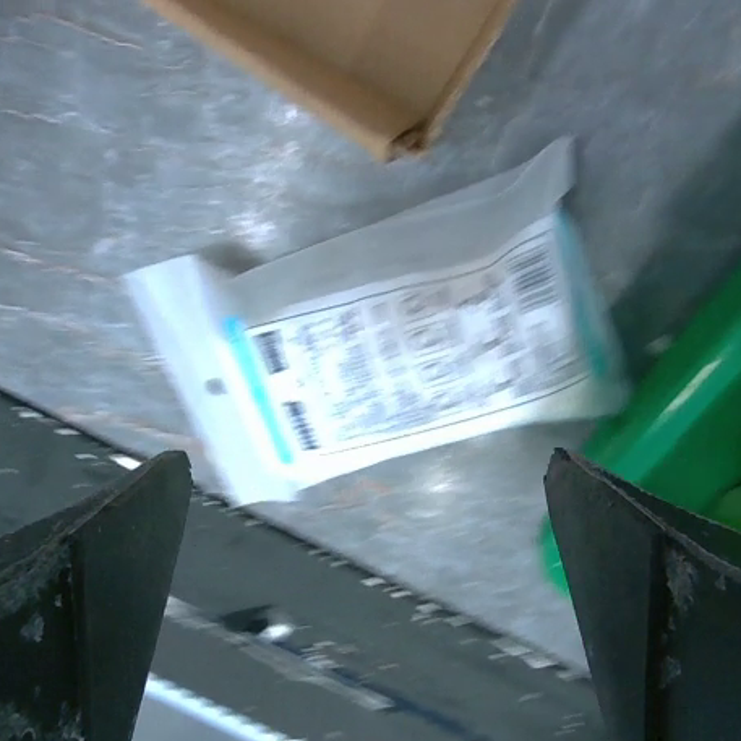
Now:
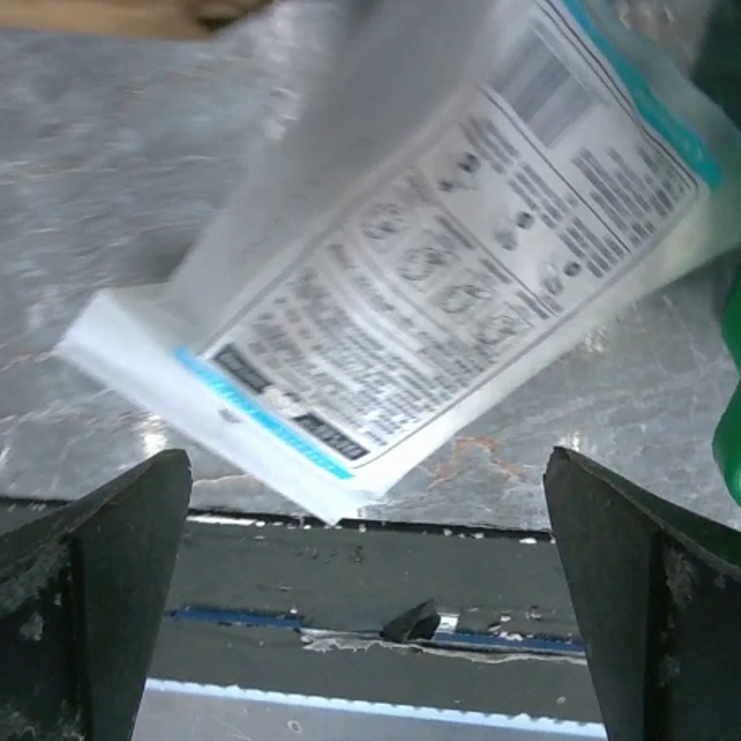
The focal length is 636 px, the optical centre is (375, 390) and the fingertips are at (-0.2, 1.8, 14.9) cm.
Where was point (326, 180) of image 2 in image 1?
[389, 266]
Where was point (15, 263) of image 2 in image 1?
[116, 204]
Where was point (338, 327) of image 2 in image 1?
[354, 353]
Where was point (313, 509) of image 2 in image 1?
[231, 487]
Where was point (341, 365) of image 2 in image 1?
[342, 378]
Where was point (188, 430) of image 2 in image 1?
[180, 382]
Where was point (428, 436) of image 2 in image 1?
[362, 455]
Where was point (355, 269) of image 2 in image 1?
[383, 324]
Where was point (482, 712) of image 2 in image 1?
[265, 726]
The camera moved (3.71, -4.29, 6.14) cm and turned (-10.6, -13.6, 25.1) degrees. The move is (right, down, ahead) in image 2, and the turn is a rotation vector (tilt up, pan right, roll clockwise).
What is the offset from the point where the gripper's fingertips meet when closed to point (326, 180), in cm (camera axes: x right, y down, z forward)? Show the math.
In image 1: (389, 266)
Lens distortion: small
Without the rotation = (389, 266) rotated by (10.6, 13.6, -25.1) degrees = (458, 109)
Parallax in x = 458 - 326 = 132 px
Pixels from centre = 458 - 375 = 83 px
Depth = (focal length × move right - pixels from centre × move ahead) / parallax = (636 × 3.71 - 83 × 6.14) / 132 = (2359.56 - 509.62) / 132 = 1849.94 / 132 = 14.0 cm
Right of the camera = (x - centre x) × depth / focal length = (326 - 375) × 14.0 / 636 = -1.1 cm
Down from the camera = (y - centre y) × depth / focal length = (180 - 390) × 14.0 / 636 = -4.6 cm
Offset = (right, down, depth) - fingertips = (-1.1, -4.6, 14.0) - (-0.2, 1.8, 14.9) = (-0.9, -6.4, -0.9) cm
Between the fingers? no
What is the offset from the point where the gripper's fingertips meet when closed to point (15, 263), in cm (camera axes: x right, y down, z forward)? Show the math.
In image 1: (116, 204)
Lens distortion: small
Without the rotation = (116, 204) rotated by (10.6, 13.6, -25.1) degrees = (190, 188)
Parallax in x = 190 - 15 = 175 px
Pixels from centre = 190 - 375 = -185 px
Depth = (focal length × move right - pixels from centre × move ahead) / parallax = (636 × 3.71 - (-185) × 6.14) / 175 = (2359.56 - (-1135.9)) / 175 = 3495.46 / 175 = 20.0 cm
Right of the camera = (x - centre x) × depth / focal length = (15 - 375) × 20.0 / 636 = -11.3 cm
Down from the camera = (y - centre y) × depth / focal length = (263 - 390) × 20.0 / 636 = -4.0 cm
Offset = (right, down, depth) - fingertips = (-11.3, -4.0, 20.0) - (-0.2, 1.8, 14.9) = (-11.1, -5.8, 5.1) cm
Between the fingers? no
